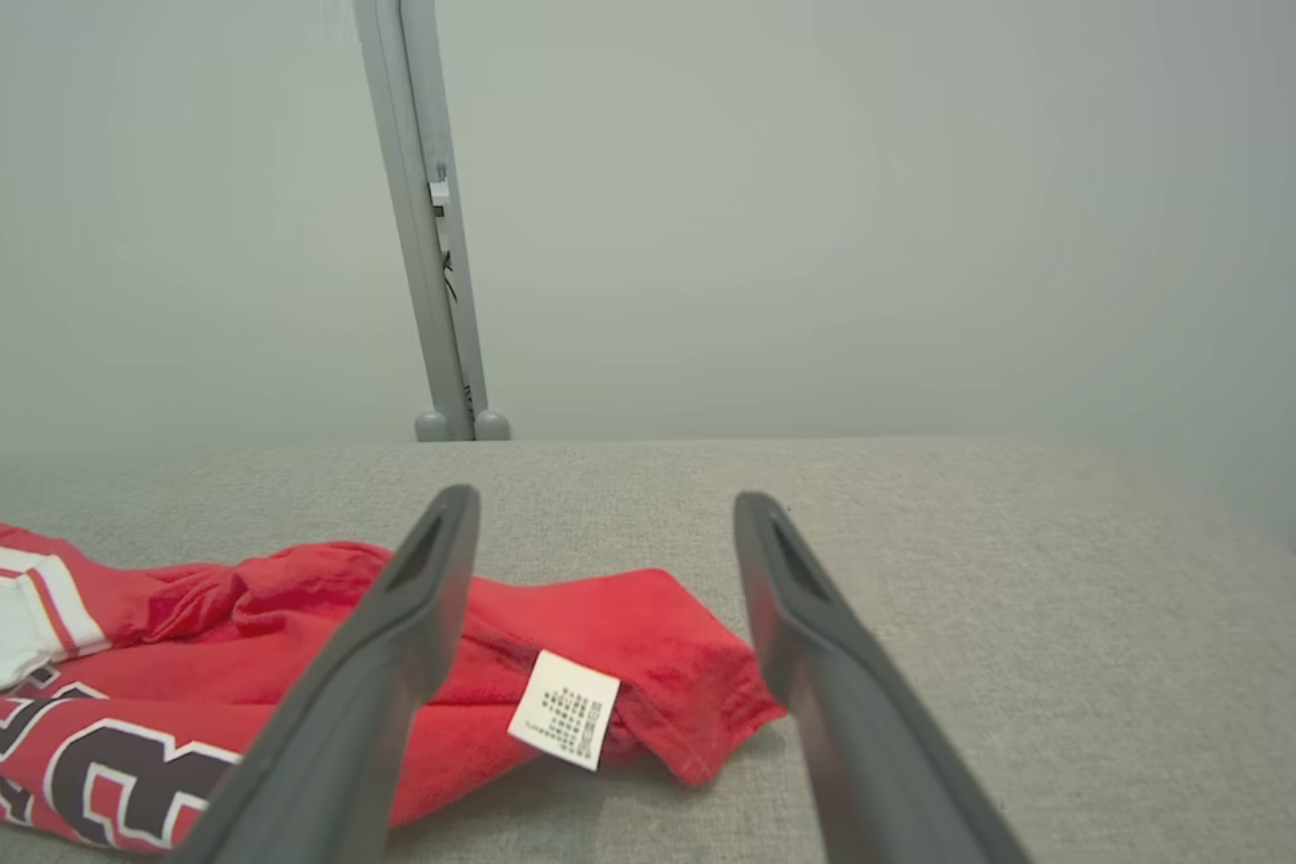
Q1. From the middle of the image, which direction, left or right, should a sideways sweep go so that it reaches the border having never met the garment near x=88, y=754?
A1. Right.

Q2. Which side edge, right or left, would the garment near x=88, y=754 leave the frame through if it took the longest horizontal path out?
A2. Right.

